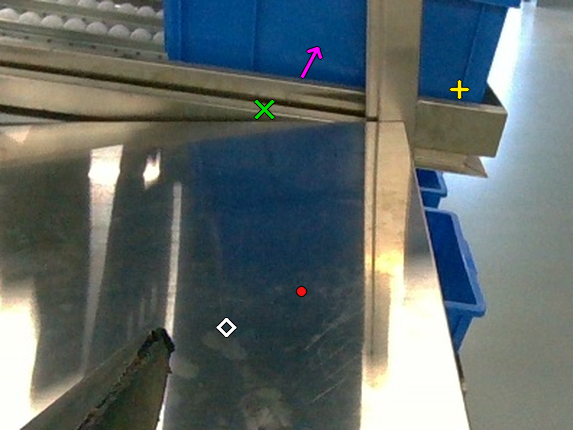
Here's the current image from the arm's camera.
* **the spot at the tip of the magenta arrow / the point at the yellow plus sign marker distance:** 20.6 centimeters
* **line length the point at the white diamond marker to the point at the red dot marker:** 6.6 centimeters
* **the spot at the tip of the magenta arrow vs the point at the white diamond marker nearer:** The point at the white diamond marker
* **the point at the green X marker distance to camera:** 78.1 centimeters
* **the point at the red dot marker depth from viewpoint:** 45.1 centimeters
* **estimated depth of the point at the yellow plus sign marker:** 79.5 centimeters
